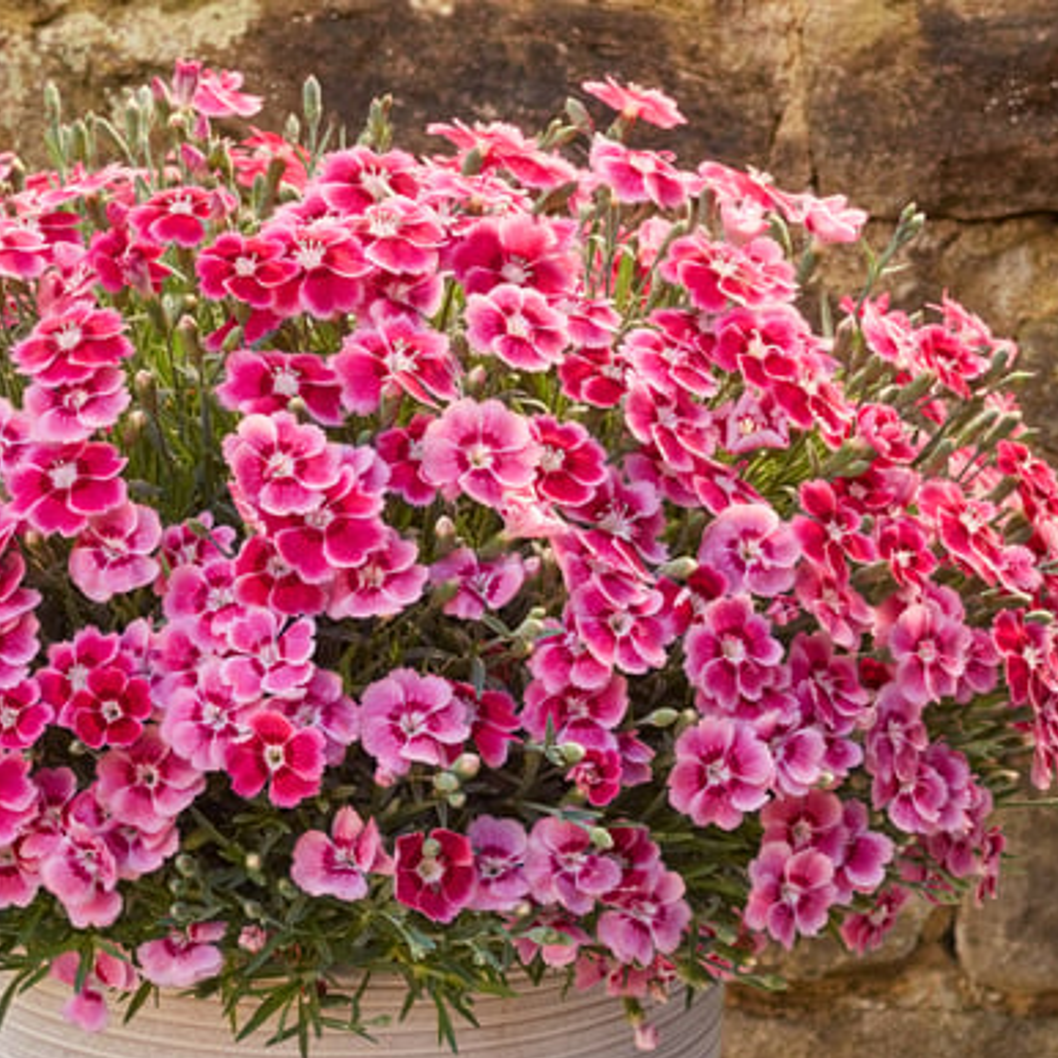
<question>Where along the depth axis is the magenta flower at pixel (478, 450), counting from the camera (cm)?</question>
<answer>81.4cm, roughly.</answer>
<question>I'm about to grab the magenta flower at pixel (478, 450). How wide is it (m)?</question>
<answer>0.030m</answer>
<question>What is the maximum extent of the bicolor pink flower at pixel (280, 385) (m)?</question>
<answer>Somewhere around 0.031m.</answer>
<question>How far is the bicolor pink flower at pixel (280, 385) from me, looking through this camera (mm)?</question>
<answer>Around 829mm.</answer>
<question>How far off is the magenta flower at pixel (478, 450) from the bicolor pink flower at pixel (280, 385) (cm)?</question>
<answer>Approximately 5.7cm.</answer>
